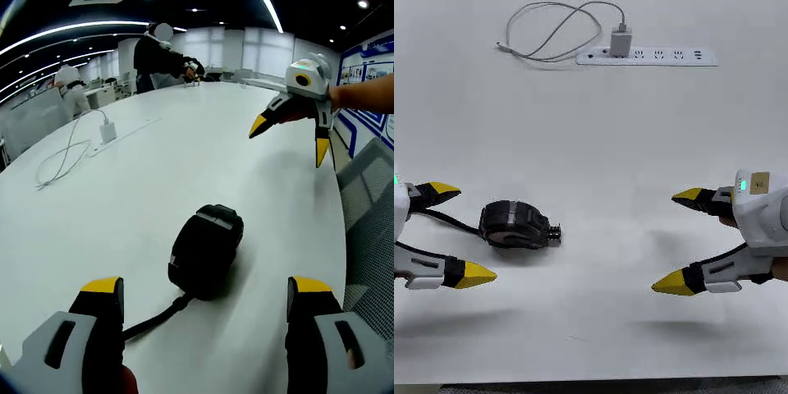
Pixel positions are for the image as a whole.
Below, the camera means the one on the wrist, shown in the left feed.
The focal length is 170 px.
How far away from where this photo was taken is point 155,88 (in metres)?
1.210

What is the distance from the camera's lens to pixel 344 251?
18.6 centimetres

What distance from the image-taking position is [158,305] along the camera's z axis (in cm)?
15.6

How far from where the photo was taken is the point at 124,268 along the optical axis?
18.7 centimetres

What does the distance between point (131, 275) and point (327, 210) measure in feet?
1.076

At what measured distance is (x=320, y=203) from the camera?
26.1 centimetres

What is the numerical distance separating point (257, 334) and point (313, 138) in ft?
2.014

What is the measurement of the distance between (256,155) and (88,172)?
389 millimetres

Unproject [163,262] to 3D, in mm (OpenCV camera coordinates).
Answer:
(-41, 79, 195)

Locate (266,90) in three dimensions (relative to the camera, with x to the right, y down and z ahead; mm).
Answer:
(642, -1030, 1344)

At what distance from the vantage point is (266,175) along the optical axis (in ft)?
1.052

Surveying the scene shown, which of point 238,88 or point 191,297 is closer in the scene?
point 191,297

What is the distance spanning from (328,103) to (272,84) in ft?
9.688

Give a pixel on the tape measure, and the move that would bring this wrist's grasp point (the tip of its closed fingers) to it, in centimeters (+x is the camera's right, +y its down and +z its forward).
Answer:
(206, 249), offset (-0.7, -2.2, 1.0)

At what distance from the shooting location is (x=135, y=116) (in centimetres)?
60.9

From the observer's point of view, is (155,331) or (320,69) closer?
(155,331)

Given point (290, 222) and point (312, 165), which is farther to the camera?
point (312, 165)

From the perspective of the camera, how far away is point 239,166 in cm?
34.0
